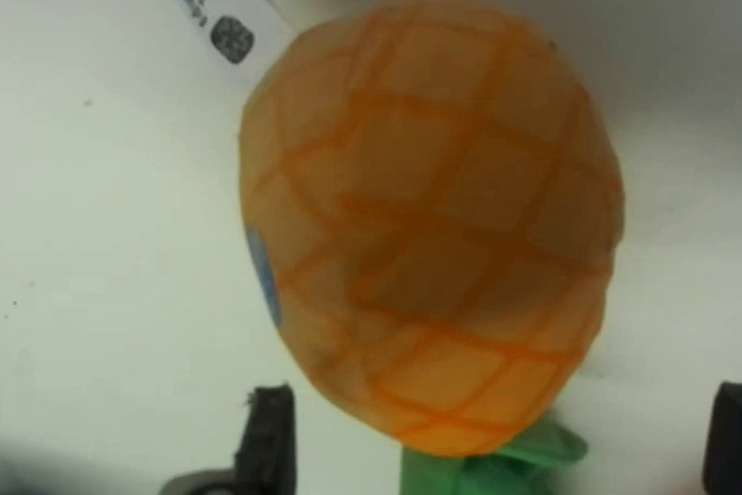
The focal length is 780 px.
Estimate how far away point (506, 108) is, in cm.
14.2
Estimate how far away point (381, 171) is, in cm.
14.1
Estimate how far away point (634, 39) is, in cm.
19.0
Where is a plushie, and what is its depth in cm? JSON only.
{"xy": [434, 223], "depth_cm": 14.2}
